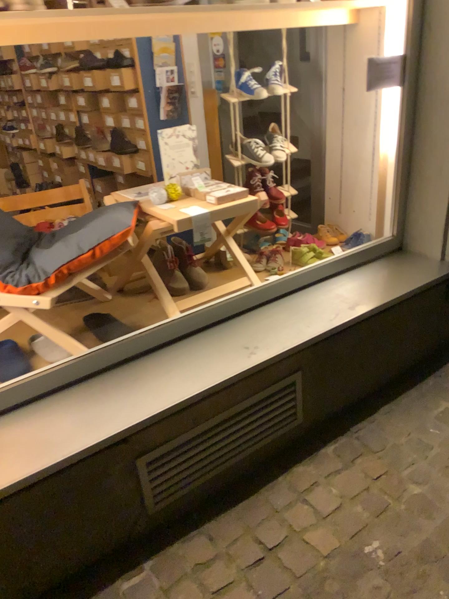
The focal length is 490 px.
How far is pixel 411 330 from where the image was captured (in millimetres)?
2041

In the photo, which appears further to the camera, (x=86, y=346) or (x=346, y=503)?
(x=86, y=346)

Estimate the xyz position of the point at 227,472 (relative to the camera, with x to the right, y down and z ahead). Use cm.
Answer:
(1, 60, 165)

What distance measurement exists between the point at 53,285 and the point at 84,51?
2.43 metres

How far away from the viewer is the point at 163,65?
2.99 m

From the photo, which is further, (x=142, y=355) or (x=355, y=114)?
(x=355, y=114)

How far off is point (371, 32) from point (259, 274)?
1095 millimetres

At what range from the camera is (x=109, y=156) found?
11.4ft

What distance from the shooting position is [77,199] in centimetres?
262

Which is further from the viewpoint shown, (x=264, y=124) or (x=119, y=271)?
(x=264, y=124)

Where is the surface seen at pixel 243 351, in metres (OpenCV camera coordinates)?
(0.06, 0.19, 1.60)

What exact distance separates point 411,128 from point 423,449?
1275 mm

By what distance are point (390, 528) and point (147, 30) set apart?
68.3 inches

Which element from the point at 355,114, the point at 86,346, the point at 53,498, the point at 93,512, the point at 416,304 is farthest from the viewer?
the point at 355,114

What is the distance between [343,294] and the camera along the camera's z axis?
6.25ft

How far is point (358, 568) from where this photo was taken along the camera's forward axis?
137 cm

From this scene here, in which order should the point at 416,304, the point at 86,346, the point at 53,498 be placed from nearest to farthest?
the point at 53,498
the point at 86,346
the point at 416,304

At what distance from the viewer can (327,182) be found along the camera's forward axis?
2.45m

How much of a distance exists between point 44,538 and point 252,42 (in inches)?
100

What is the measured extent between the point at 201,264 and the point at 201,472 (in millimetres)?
994

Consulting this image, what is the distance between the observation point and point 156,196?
1.80m

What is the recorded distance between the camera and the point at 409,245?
7.21 ft

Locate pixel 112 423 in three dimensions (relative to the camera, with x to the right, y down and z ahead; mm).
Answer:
(-302, 354, 1339)
